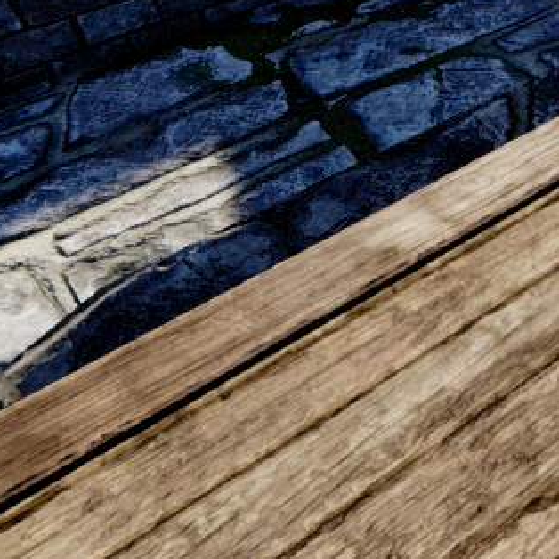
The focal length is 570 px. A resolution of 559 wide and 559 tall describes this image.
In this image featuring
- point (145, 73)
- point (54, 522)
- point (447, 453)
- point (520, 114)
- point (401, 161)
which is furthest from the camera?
point (145, 73)

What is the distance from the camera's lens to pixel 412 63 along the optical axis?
7.14 ft

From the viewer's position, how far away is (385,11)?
2.55 m

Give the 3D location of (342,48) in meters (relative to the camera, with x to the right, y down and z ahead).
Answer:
(0.28, -1.00, 2.37)

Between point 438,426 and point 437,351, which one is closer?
point 438,426

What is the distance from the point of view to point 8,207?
6.68 ft

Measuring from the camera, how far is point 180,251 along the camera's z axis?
171cm

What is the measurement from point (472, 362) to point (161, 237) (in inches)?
38.8

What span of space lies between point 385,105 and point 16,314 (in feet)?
4.41

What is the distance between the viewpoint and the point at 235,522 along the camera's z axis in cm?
114

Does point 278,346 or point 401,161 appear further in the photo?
point 401,161

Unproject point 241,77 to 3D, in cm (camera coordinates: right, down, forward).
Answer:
(-15, -85, 237)

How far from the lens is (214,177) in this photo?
1.92m

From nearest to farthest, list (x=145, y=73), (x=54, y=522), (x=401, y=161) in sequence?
1. (x=54, y=522)
2. (x=401, y=161)
3. (x=145, y=73)

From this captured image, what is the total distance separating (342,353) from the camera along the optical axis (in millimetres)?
1333

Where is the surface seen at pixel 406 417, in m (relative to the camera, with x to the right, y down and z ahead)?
(0.27, 0.29, 1.19)

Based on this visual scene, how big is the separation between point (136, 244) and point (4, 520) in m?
0.77

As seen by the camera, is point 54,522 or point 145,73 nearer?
point 54,522

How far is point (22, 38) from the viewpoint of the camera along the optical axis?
2.55m

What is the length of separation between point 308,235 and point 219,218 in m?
0.32

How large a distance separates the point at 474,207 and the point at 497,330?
15.5 inches

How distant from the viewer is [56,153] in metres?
2.22

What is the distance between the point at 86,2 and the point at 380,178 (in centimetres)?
160
